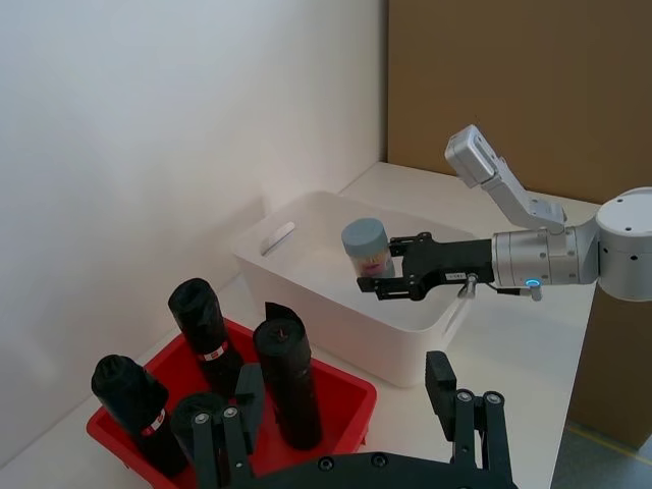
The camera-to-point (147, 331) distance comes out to 0.550 m.
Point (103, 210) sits 0.454 m from the camera.
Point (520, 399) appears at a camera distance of 0.456 m.
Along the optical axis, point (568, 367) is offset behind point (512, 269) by 0.092 m.
